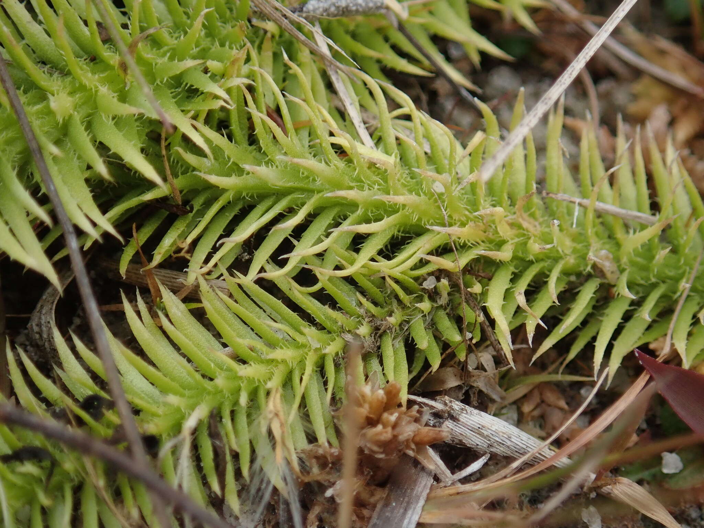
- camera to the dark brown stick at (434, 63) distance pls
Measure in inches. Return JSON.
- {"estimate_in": 2.5}
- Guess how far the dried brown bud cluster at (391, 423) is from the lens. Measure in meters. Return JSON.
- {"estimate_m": 0.050}
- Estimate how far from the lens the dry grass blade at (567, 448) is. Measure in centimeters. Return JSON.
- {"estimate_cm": 5.3}
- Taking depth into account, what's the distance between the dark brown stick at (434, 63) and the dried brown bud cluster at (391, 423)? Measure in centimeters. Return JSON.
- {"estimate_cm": 2.9}
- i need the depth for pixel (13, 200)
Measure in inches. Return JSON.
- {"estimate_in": 2.0}
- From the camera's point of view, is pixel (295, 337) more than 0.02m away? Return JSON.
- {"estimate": true}
